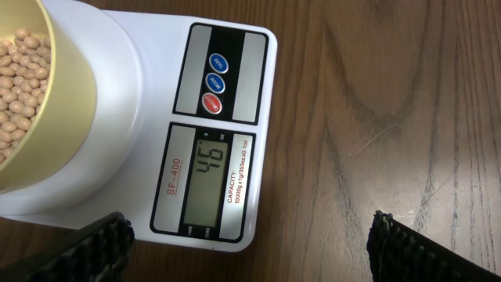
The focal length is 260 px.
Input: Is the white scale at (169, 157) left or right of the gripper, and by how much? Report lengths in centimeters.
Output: 5.1 centimetres left
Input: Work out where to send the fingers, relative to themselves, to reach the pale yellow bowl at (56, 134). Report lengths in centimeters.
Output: 8.9 centimetres left, then 2.4 centimetres up, then 3.4 centimetres forward
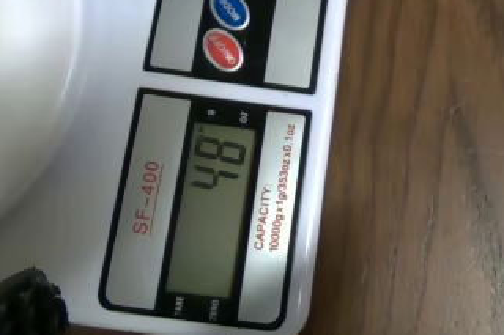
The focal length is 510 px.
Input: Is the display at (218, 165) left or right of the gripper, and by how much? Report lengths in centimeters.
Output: 2.6 centimetres left
